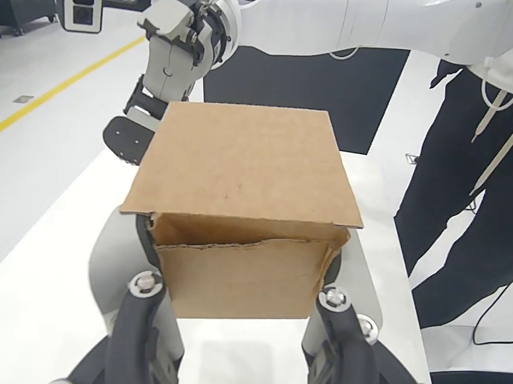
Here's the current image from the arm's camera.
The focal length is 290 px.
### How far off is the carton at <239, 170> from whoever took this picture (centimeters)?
11.3 centimeters.

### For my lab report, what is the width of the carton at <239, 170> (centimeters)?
I'd put it at 8.2 centimeters.

